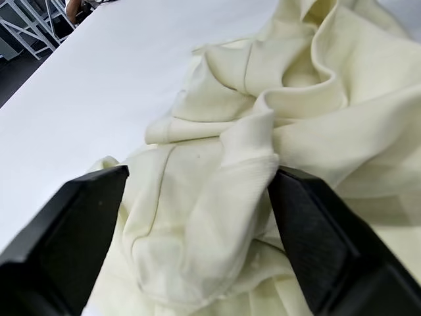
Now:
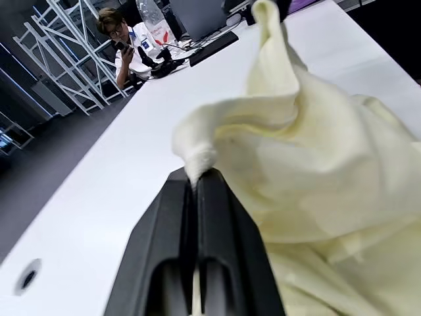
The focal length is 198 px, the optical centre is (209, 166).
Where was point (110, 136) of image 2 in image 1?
[50, 69]
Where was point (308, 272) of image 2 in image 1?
hidden
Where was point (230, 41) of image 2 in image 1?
out of view
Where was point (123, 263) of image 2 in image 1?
on the gripper
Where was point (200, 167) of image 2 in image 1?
moved
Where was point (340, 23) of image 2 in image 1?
out of view
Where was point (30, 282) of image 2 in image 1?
out of view
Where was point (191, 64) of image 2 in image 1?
out of view
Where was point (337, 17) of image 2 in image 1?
out of view
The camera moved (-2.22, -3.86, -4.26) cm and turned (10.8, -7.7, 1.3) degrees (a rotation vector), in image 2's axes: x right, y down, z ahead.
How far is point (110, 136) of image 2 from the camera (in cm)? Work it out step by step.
Same point in image 1: (50, 69)
Lens distortion: small
Corrected for the turn = (50, 69) rotated by (-10.8, 7.7, -1.3) degrees = (97, 121)
Disparity in y = 121 - 136 = -15 px
Pixels from centre = 121 - 166 = -45 px
Depth = (focal length * move down - pixels from centre * move ahead) / disparity = (198 * (-3.86) - (-45) * (-4.26)) / (-15) = (-764.28 - 191.7) / (-15) = -955.98 / (-15) = 63.7 cm
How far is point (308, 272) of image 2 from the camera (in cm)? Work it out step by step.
Same point in image 1: hidden, so can't triangulate
Depth ~ 13.1 cm
